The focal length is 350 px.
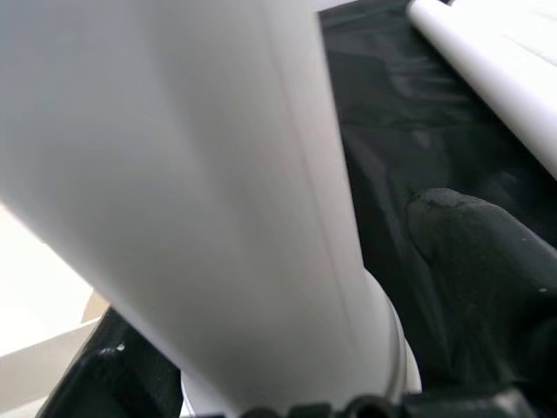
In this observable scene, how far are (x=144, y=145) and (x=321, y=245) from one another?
0.112 feet

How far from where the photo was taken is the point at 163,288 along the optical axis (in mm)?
53

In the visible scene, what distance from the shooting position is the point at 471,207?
73mm

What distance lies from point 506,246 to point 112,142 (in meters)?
0.066

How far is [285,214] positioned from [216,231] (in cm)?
1.1

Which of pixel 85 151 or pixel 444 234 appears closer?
pixel 85 151

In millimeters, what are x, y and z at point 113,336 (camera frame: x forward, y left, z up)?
(61, 29, -23)

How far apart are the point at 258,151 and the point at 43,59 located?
1.04 inches

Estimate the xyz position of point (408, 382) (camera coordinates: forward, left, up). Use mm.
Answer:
(82, -30, -42)

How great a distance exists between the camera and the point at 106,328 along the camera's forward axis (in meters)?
0.063

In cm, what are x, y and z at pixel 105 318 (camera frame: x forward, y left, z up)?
(6.5, 3.2, -2.1)

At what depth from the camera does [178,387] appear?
6.8 centimetres

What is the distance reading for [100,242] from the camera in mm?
49

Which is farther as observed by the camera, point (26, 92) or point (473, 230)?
point (473, 230)

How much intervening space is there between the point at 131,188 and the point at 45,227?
0.017m

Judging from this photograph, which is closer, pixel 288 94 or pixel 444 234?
pixel 288 94

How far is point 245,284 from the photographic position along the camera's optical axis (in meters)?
0.055

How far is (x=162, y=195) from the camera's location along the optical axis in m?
0.045

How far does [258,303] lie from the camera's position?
0.058m

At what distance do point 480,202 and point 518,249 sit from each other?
1.5 cm

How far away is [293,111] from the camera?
0.174ft
